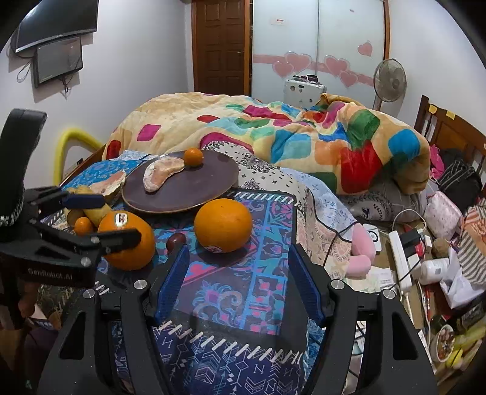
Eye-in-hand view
Moving the peeled pomelo segment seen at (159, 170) and the larger orange seen at (223, 224) only sideways so that one eclipses the other as seen from the camera, which gets eclipsed, the peeled pomelo segment or the larger orange seen at (223, 224)?
A. the peeled pomelo segment
B. the larger orange
A.
If I poke the peeled pomelo segment on its right side, will it slide toward the centre of the photo?
A. no
B. yes
A.
Would a camera move just long enough to touch the dark round fruit seen at (179, 236) be too short to touch the peeled pomelo segment?
A. yes
B. no
A.
